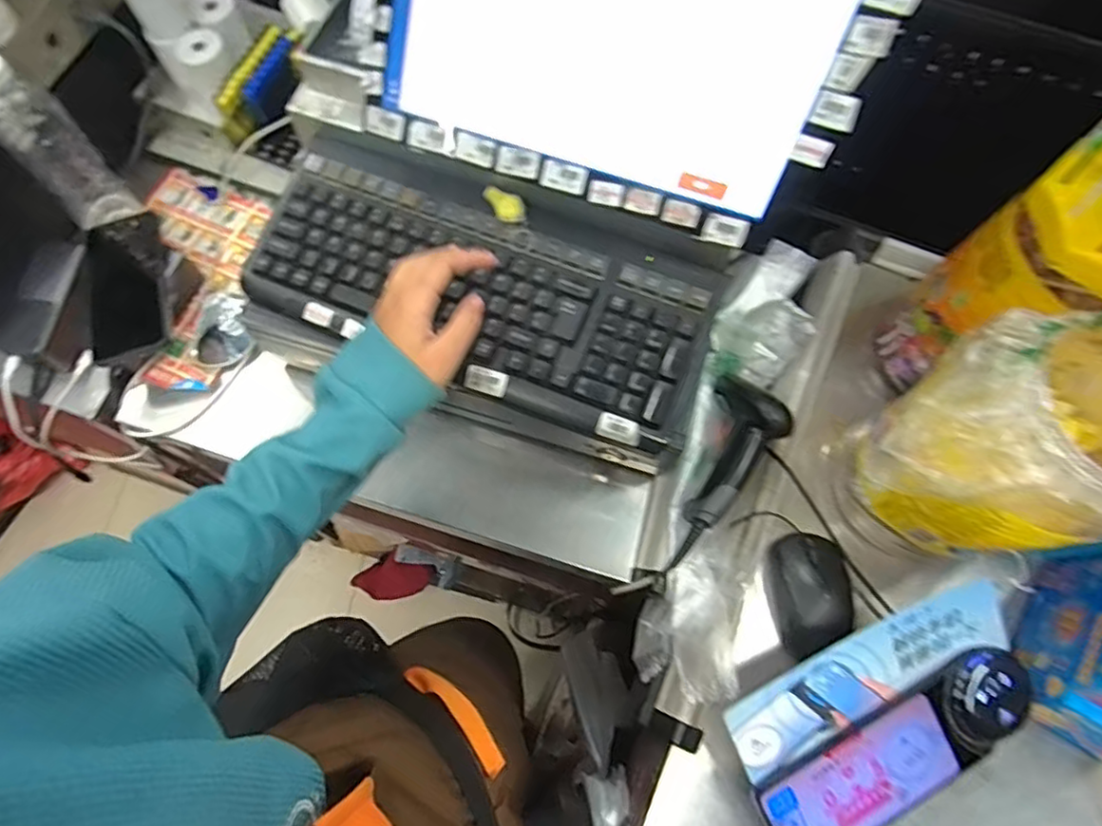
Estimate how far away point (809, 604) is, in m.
0.535
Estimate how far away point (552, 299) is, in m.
0.504
